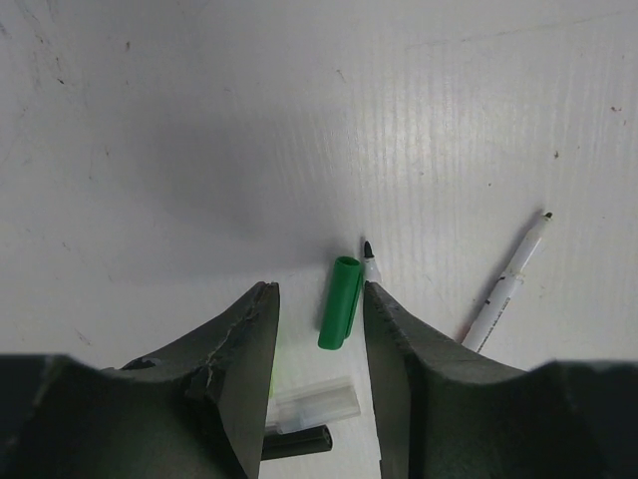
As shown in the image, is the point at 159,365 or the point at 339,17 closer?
the point at 159,365

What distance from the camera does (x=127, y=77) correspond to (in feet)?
0.454

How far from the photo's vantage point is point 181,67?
0.139 metres

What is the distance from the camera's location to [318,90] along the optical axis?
14.5 cm

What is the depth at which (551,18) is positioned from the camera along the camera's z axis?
5.57 inches

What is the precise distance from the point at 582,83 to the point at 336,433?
0.643 feet

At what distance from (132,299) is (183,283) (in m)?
0.024

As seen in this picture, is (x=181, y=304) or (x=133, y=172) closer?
(x=133, y=172)

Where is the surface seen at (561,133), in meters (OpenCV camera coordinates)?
(0.098, -0.045, 0.157)

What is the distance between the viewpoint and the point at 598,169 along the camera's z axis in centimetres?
16.4

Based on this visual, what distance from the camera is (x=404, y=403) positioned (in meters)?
0.075

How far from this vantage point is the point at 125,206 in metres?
0.155

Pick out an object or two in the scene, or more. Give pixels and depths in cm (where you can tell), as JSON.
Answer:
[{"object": "dark green cap", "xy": [340, 303], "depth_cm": 16.8}, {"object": "clear cap", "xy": [317, 403]}, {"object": "black cap", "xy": [298, 442], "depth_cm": 19.6}, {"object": "white-barrelled pen", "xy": [507, 284], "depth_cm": 17.5}]

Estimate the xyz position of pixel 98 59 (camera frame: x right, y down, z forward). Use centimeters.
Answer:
(-7.8, -6.5, 13.6)

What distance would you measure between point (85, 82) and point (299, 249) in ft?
0.330

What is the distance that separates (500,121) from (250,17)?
0.102 m

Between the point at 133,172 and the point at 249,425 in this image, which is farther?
the point at 133,172

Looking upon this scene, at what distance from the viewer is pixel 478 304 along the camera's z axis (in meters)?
0.184
